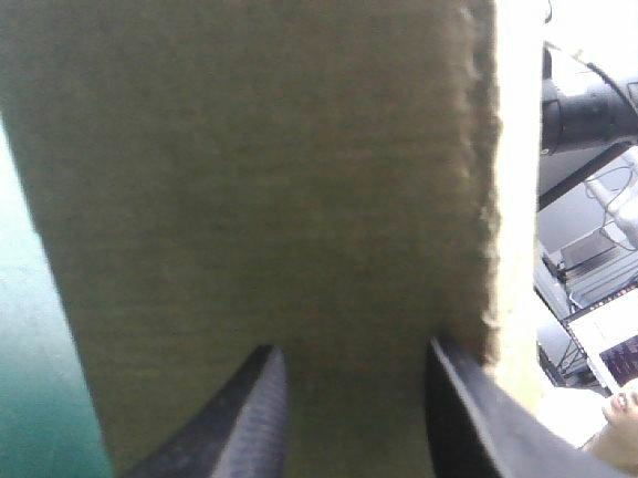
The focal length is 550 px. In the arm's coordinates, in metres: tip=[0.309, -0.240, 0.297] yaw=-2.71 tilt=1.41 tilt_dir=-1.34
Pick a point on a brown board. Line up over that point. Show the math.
Brown board: at (267, 166)
Spot straight below the gripper: (356, 381)
Offset right in the picture ≈ -0.045 m
Offset up in the picture ≈ 0.020 m
Picture right, in the arm's axes = (cos(yaw), sin(yaw)) = (cos(-2.71), sin(-2.71)) = (-0.908, -0.418)
Picture up, in the arm's axes = (-sin(yaw), cos(yaw)) = (0.418, -0.908)
Move = offset right · picture right + offset up · picture up = -0.045 · (-0.908, -0.418) + 0.020 · (0.418, -0.908) = (0.049, 0.001) m
Goal = tip + move = (0.309, -0.240) + (0.049, 0.001) = (0.358, -0.239) m
Distance to move = √(0.049² + 0.001²) = 0.049 m
Lined up already (within 0.02 m)? 0.049 ≥ 0.02, so no
